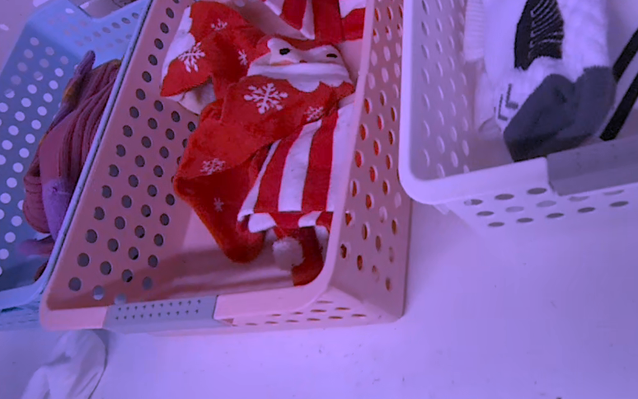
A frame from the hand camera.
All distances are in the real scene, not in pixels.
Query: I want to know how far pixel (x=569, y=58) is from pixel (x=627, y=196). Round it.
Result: I get 6cm.
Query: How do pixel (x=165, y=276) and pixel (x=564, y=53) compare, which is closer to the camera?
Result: The closer one is pixel (x=564, y=53).
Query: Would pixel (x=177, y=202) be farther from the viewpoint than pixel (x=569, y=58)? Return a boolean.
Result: True
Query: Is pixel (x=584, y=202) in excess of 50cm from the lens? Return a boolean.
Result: False
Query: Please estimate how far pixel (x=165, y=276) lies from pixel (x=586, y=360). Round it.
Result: About 29cm, straight-line.
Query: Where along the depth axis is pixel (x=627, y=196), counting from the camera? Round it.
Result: It's 23cm away.
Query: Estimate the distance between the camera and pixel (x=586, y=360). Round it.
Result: Close to 24cm.
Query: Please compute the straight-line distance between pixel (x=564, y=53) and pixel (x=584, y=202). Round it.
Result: My estimate is 6cm.
